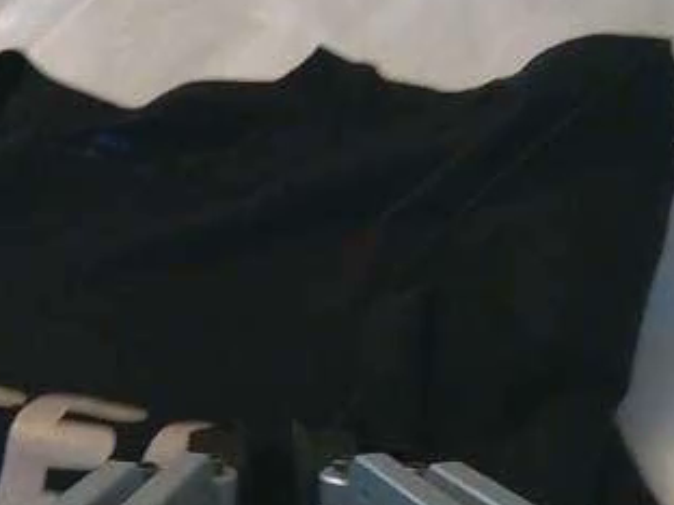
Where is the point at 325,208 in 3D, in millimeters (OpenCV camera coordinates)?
(-5, -16, 319)

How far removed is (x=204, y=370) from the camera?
26.4 cm

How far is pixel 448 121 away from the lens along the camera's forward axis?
338mm

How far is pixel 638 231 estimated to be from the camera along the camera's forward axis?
284mm

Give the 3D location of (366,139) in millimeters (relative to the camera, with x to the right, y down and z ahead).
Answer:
(11, -45, 340)

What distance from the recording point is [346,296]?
28.5cm

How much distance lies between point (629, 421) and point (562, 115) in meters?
0.111

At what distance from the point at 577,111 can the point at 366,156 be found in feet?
0.253

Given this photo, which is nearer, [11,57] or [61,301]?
[61,301]

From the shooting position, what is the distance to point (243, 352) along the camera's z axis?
0.269 meters

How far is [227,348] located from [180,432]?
1.68 inches

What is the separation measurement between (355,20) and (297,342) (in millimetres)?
219

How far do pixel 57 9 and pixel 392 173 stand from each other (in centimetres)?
26.7

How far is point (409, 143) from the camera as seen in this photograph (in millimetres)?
331

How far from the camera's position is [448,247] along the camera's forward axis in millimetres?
294

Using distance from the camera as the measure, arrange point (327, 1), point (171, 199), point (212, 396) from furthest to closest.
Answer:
1. point (327, 1)
2. point (171, 199)
3. point (212, 396)

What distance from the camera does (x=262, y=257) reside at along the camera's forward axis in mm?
306

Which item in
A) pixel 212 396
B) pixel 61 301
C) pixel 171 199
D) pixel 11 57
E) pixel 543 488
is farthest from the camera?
pixel 11 57

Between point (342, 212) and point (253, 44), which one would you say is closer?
point (342, 212)

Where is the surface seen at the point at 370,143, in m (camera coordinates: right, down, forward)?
(0.012, -0.043, 0.338)

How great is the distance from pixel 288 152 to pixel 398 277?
0.082 metres

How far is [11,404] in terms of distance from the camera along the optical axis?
25.0 cm

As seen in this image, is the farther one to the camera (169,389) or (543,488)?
(169,389)
